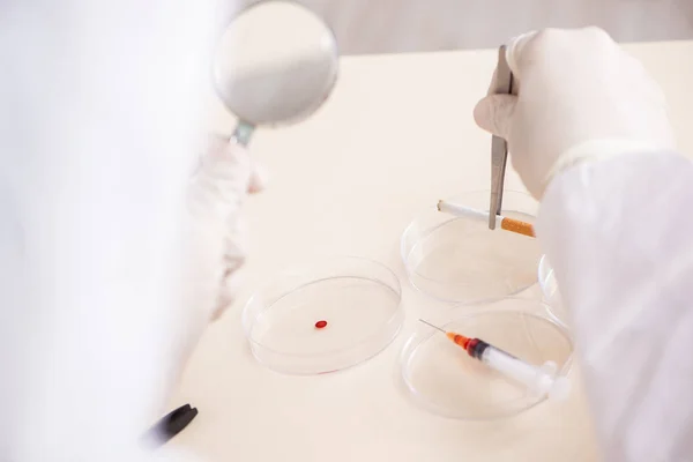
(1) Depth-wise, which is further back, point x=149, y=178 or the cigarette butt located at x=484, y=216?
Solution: Of point x=149, y=178 and the cigarette butt located at x=484, y=216, the more remote from the camera is the cigarette butt located at x=484, y=216.
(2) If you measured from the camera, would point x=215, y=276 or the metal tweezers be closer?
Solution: In the comparison between point x=215, y=276 and the metal tweezers, the closer to the camera is point x=215, y=276.
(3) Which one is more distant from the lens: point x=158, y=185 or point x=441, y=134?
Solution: For point x=158, y=185 versus point x=441, y=134, the deeper object is point x=441, y=134.
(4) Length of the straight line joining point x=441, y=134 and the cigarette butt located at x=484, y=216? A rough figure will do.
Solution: Point x=441, y=134 and the cigarette butt located at x=484, y=216 are 112 millimetres apart.
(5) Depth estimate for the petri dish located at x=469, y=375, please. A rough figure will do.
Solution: The petri dish located at x=469, y=375 appears at a camera distance of 618 millimetres.
